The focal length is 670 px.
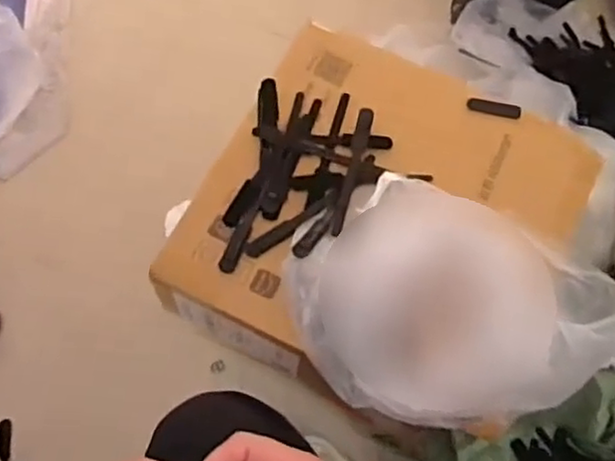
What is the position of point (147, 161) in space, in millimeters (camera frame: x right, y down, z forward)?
(-269, -116, 1123)

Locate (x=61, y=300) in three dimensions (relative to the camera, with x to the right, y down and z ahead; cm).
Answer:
(-40.3, 11.5, 109.5)

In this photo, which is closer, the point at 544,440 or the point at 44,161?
the point at 544,440

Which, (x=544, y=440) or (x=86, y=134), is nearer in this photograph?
(x=544, y=440)

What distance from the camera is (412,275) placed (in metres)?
0.583

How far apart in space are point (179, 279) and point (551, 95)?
64.1 cm

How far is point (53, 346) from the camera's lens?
1063 millimetres

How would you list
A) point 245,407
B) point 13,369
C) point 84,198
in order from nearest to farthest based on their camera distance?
point 245,407 → point 13,369 → point 84,198

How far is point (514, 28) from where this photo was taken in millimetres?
1211

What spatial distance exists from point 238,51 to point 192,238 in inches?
20.17

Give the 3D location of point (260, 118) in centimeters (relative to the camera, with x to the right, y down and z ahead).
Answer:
(-5.2, -12.4, 73.9)

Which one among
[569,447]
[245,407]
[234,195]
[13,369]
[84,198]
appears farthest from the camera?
[84,198]

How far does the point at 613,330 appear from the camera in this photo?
580 mm

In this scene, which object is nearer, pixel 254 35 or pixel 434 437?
pixel 434 437

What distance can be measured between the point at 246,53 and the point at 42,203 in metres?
0.416

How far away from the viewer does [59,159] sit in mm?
1103

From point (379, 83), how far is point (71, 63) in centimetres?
58.1

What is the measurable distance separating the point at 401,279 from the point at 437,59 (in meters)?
0.608

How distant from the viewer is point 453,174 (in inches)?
28.88

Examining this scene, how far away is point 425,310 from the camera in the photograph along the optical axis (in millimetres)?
587

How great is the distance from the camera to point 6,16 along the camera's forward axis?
1.130 metres

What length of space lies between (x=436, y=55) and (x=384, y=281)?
0.618 m

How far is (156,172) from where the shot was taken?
1129 millimetres
